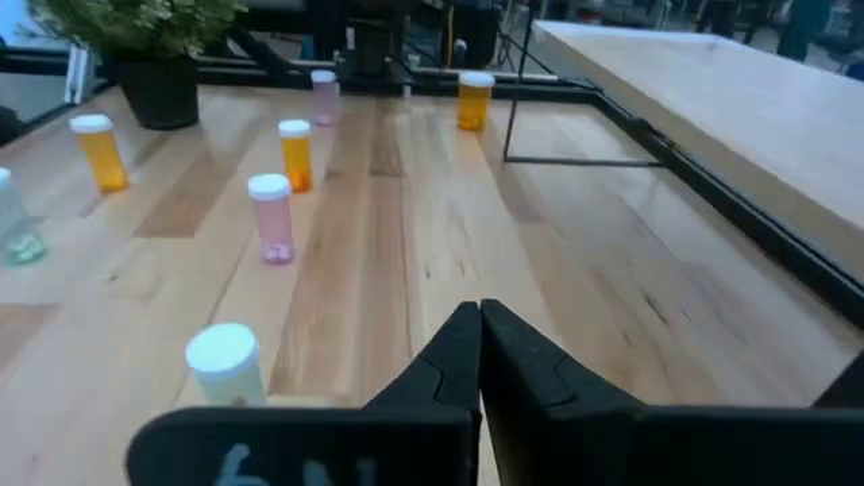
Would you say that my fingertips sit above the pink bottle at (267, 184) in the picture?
Nope.
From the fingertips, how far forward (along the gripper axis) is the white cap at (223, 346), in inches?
Close to 2.2 inches.
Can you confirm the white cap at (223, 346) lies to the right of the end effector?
nope
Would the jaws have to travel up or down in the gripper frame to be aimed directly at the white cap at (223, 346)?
Go down.
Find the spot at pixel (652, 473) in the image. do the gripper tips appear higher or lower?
In the image, the gripper tips appear higher than the spot at pixel (652, 473).
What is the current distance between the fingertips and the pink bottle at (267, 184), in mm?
Looks like 227 millimeters.
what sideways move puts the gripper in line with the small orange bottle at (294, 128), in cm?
Probably 13.5 centimeters left.
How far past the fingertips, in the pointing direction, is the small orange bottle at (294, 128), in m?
Still 0.290 meters.
